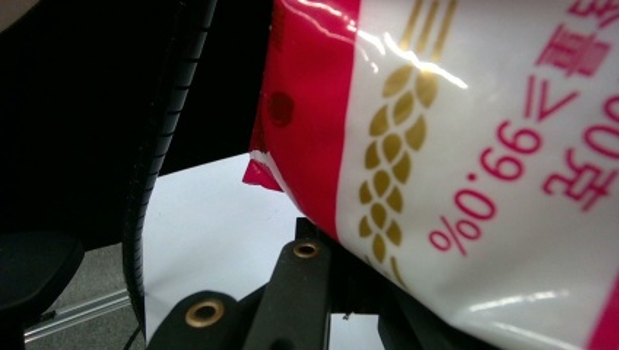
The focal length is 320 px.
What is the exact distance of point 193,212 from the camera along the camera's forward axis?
328 mm

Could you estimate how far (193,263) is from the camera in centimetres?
26.4

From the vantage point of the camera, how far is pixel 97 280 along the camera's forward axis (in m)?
1.168

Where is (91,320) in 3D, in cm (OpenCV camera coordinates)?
(-70.6, 47.2, 102.0)

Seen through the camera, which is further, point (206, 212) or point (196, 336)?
point (206, 212)

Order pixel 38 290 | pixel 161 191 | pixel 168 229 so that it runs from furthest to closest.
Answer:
pixel 161 191, pixel 168 229, pixel 38 290

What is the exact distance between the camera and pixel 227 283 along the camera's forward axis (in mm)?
241

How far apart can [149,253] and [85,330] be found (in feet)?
3.270

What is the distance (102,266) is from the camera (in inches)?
48.43

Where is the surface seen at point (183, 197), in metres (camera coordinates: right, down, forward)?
(-0.140, 0.026, 0.354)

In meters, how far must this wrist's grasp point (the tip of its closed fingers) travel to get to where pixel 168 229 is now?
0.247

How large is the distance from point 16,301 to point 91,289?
44.68 inches

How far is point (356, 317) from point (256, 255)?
0.323ft

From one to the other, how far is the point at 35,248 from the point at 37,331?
1.066 m

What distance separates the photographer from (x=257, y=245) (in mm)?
274

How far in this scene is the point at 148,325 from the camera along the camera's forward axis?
21.7 centimetres

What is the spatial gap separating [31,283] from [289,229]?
197 mm

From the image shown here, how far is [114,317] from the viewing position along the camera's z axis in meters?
1.023

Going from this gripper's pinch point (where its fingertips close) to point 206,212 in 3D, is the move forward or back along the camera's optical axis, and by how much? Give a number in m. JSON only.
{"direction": "forward", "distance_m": 0.213}

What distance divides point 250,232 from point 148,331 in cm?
10.9

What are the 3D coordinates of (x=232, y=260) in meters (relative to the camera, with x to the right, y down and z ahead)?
(-0.063, 0.071, 0.262)

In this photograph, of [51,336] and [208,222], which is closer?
[208,222]

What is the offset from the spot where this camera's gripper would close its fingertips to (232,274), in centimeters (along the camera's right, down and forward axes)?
(-6.9, 7.2, 13.6)

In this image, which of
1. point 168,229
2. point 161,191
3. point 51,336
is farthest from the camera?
point 51,336

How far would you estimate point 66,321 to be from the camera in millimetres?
1024

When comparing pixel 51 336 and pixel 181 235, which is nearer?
pixel 181 235

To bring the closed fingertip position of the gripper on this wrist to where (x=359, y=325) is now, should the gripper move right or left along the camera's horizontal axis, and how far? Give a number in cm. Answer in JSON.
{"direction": "right", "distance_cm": 2.3}
